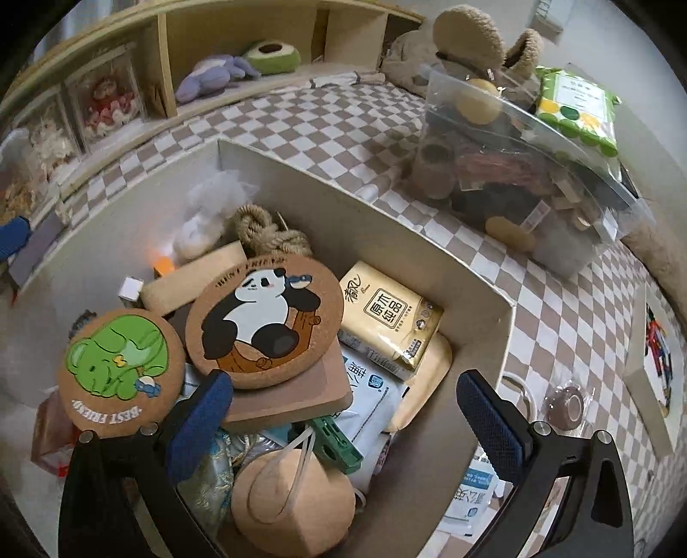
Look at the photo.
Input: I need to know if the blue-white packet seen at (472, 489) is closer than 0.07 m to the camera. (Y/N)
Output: N
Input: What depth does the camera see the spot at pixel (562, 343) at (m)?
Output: 0.256 m
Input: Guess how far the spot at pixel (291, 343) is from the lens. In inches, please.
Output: 4.9 in
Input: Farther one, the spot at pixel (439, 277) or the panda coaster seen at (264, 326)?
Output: the spot at pixel (439, 277)
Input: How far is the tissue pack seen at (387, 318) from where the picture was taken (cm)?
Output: 16.3 cm
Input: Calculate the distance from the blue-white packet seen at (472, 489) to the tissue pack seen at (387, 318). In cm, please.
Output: 16.8 cm
